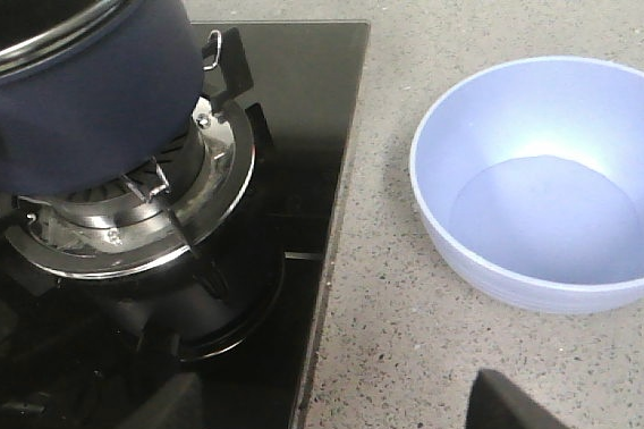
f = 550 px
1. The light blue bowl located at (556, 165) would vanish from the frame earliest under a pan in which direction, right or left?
left
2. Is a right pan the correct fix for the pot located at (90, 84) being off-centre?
no
